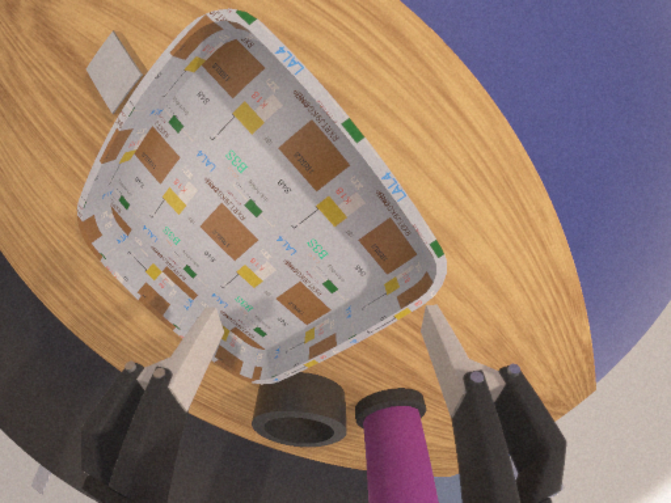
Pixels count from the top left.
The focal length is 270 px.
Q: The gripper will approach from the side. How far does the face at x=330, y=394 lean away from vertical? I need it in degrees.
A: 0 deg.
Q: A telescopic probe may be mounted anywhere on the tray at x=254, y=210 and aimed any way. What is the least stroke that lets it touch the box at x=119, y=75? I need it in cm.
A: 2.4 cm.
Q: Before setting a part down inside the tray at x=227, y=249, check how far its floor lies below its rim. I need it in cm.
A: 3.5 cm.
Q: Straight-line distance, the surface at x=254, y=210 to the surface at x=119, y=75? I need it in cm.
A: 14.5 cm.
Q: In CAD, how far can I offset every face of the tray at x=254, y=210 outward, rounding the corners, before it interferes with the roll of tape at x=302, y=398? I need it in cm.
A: 3.9 cm.
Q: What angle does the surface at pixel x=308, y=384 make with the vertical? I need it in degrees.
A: 0 deg.
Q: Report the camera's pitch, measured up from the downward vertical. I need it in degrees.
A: 28 deg.
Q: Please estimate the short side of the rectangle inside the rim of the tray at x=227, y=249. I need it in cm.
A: 17.7 cm.
